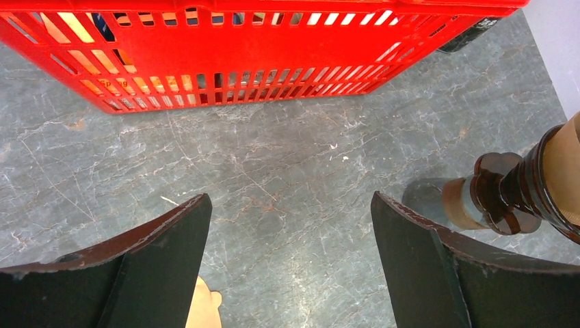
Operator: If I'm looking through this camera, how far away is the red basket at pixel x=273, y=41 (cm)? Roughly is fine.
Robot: It's 26 cm away.
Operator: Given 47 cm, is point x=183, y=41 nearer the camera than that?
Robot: yes
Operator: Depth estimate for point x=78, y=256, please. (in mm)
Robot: It's roughly 77 mm from the lens.
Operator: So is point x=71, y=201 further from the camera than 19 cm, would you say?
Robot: yes
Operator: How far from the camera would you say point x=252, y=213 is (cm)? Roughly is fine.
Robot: Around 38 cm.
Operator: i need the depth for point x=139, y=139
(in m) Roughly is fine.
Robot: Close to 0.37 m.
